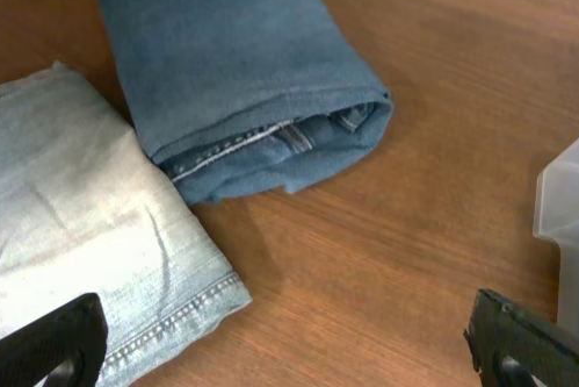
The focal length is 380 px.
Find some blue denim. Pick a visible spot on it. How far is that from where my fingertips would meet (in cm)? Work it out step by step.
Where the fingertips would meet: pixel (287, 312), depth ≈ 9.5 cm
Blue denim: pixel (260, 104), depth ≈ 27.3 cm
Ahead = object depth - fingertip depth = 27.3 - 9.5 = 17.8 cm
Right of the fingertips ≈ -2.1 cm
Down from the fingertips ≈ -8.8 cm
Total distance = √(ahead² + right² + down²) = √(17.8² + (-2.1)² + (-8.8)²) = 20.0 cm
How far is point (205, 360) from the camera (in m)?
0.27
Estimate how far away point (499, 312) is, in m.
0.08
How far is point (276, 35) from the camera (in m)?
0.30
